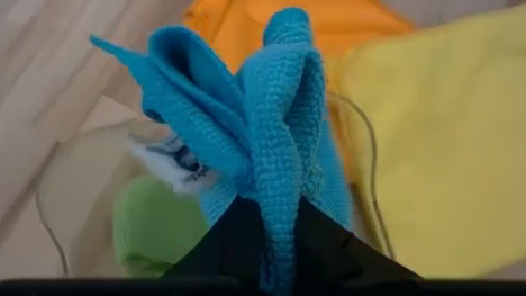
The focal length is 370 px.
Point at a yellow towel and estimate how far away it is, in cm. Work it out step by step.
Position in the image: (472, 90)
Edges: (457, 21), (516, 261)
Span in pixels = sqrt((516 - 457)**2 + (261 - 21)**2) = 247 px
True span ~ 19.6 cm
Distance from the camera = focal length * true span / span in pixels = 370 * 19.6 / 247 = 29.4 cm
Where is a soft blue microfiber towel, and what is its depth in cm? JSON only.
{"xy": [247, 119], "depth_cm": 9.3}
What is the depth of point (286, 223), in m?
0.083
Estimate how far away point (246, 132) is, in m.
0.094
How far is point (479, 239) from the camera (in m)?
0.259
